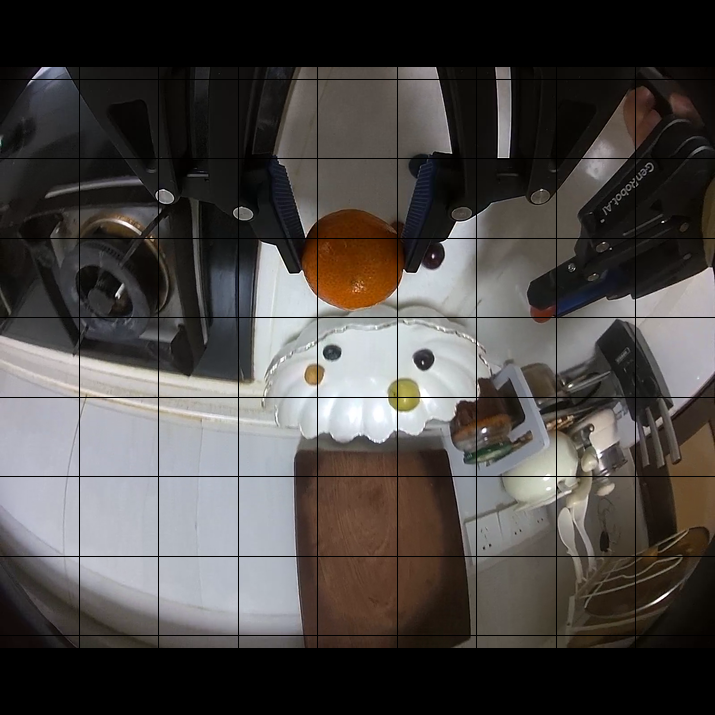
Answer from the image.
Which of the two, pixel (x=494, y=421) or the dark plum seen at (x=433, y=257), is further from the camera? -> Pixel (x=494, y=421) is the farther one.
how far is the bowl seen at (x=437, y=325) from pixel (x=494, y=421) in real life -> Close to 22.5 centimetres.
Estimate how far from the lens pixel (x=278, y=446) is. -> Maybe 40.2 centimetres.
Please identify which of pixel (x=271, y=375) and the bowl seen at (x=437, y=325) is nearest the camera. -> It's the bowl seen at (x=437, y=325).
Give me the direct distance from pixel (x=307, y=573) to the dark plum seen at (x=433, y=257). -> 40.1 centimetres or so.
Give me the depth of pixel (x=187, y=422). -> Roughly 37.2 centimetres from the viewpoint.
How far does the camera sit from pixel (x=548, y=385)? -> Depth: 41.2 centimetres.
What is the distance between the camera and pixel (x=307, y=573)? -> Looks like 26.1 centimetres.
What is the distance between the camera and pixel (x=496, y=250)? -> Approximately 25.2 centimetres.
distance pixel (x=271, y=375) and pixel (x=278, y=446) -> My estimate is 18.7 centimetres.
